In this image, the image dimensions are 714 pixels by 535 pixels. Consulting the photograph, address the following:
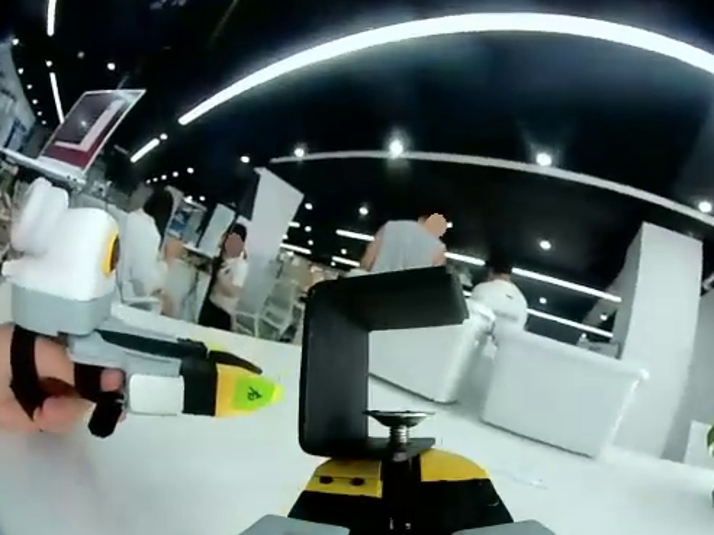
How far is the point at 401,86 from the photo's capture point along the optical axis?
2.609m

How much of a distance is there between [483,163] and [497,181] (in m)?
0.636

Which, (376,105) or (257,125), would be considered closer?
(376,105)

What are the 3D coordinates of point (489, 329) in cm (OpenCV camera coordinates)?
(34.9, 16.3, 74.4)

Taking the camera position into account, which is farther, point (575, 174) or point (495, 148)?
point (495, 148)

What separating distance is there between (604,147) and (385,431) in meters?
2.885

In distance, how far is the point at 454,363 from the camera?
2.307 feet

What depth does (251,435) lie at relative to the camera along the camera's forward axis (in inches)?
10.45

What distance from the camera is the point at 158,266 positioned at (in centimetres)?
133.8

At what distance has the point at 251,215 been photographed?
81.76 inches

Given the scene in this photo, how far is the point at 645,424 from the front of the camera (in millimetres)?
1410

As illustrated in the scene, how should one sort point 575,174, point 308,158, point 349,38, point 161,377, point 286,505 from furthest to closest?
1. point 308,158
2. point 575,174
3. point 349,38
4. point 286,505
5. point 161,377

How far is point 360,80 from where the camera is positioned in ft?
8.956

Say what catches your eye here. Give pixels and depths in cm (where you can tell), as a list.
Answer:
- round-headed screw [395, 421]: 9.7 cm
- black C-shaped clamp [360, 363]: 12.5 cm
- white table [119, 515]

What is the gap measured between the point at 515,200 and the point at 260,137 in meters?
3.821

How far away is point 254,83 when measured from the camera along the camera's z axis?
263.8 centimetres

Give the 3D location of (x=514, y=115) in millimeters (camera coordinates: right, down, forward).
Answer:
(1334, -1421, 2246)

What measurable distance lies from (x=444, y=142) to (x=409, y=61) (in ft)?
3.609
